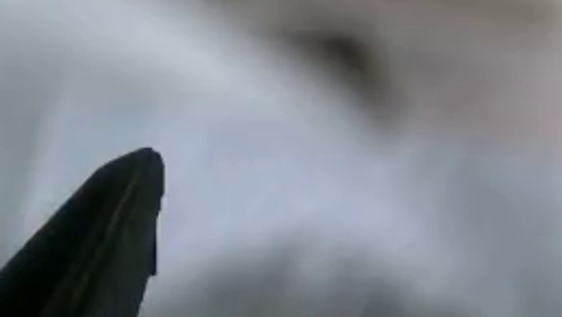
Tell me the distance from the viewpoint to point (361, 261).
About 71.6 cm.
Distance, point (330, 315) to point (220, 205)?
roughly 17.0 cm
What distance is there between point (346, 213) and point (443, 270)?
Around 11.6 cm.
Is the separation between point (346, 213) and the camera under 52 cm? Write 1 for yes and 0 for no.
0
Range to point (14, 105)?
Point (14, 105) sits about 78.8 cm away.
Please estimate how far point (365, 294) lies from point (361, 261).
3.3 cm
